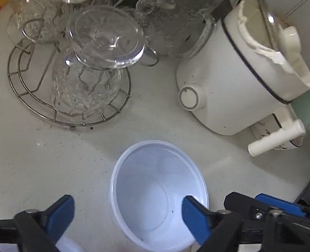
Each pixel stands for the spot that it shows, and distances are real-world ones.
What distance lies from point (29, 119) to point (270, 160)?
1.526 ft

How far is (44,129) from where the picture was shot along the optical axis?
0.237 metres

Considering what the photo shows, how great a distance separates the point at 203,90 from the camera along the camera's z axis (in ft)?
1.113

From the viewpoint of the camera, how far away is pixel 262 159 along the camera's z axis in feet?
1.477

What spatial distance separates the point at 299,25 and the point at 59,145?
952mm

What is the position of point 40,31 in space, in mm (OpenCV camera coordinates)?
(-111, -97, 199)

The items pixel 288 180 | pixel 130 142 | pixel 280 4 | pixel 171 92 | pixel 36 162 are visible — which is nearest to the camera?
pixel 36 162

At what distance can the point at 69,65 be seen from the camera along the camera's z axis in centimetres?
19.2

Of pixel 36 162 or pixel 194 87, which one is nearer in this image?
pixel 36 162

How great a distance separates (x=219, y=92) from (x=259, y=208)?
0.197 metres

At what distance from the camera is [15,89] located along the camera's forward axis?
236mm

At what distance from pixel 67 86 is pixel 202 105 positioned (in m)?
0.210

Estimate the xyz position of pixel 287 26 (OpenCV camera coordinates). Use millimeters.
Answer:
(509, -383, 728)

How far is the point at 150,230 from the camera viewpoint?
249 mm

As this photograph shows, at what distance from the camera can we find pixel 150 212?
260 mm

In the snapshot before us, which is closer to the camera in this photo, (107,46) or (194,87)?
(107,46)

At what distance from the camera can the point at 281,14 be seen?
28.81 inches
